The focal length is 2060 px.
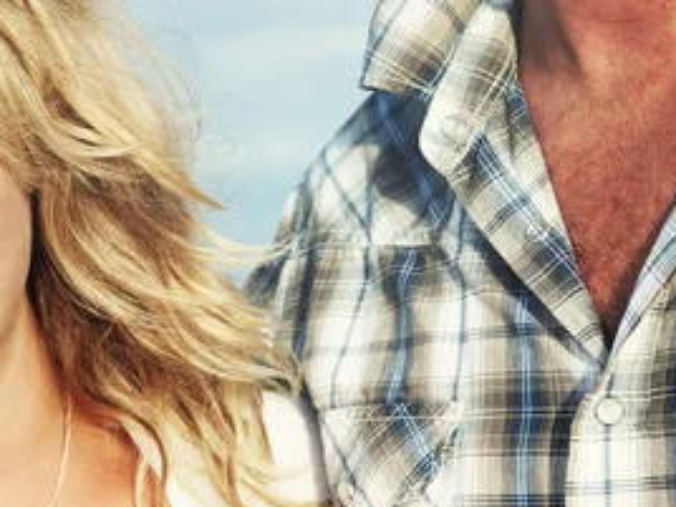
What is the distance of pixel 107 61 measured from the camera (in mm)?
2826

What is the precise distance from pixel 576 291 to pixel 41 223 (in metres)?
0.75

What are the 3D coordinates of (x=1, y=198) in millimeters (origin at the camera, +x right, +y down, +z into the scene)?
(-421, -69, 2561)

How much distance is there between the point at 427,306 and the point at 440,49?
1.25 ft

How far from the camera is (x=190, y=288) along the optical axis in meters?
2.96

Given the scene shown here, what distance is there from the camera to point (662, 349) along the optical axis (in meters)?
2.44

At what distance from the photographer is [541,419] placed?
2537mm

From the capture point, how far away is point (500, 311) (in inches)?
103

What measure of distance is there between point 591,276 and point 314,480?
1.71ft

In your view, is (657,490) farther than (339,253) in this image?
No

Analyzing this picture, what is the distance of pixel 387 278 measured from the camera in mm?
2766

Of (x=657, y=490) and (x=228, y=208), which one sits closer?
(x=657, y=490)

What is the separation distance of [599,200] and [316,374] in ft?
1.51

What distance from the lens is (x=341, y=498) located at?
2733mm

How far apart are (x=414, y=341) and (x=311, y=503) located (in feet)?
0.94

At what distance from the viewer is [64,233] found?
2.82 metres

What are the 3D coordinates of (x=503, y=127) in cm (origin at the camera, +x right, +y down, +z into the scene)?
(22, -17, 273)

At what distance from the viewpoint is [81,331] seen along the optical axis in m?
2.91

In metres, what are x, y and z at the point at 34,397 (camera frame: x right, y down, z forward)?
(-0.42, 0.20, 2.81)

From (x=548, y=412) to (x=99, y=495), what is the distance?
643mm
